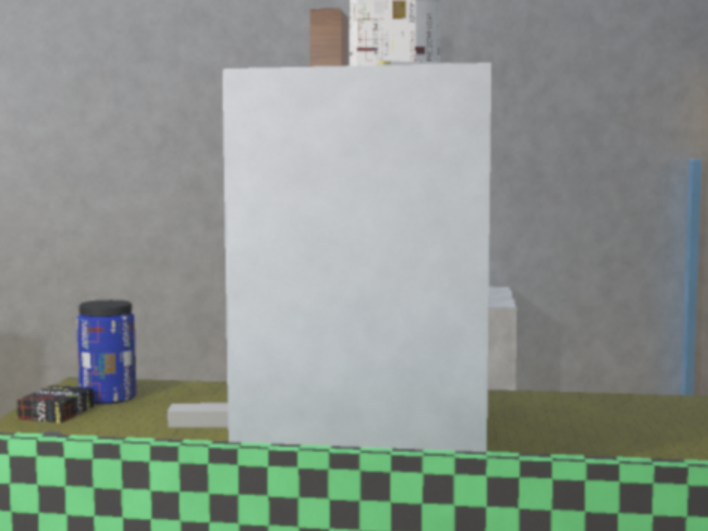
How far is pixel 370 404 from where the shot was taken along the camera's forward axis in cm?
116.9

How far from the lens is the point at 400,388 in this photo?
3.820ft

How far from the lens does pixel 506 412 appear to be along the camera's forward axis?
150.1 cm

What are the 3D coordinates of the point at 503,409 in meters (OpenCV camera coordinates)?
(0.212, 0.204, 1.517)

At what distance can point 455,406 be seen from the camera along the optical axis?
1.162m

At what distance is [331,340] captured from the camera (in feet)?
3.819

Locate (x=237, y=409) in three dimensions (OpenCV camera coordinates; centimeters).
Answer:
(-13.2, 16.2, 118.1)

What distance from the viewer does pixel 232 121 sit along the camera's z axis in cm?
114.4

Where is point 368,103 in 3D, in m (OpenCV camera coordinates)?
(0.016, -0.173, 1.131)

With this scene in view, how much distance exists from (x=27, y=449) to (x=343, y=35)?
6.784ft

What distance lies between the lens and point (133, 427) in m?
1.404

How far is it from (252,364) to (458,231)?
0.272 m

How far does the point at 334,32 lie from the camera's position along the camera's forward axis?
281.0 centimetres

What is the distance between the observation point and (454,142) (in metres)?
1.130
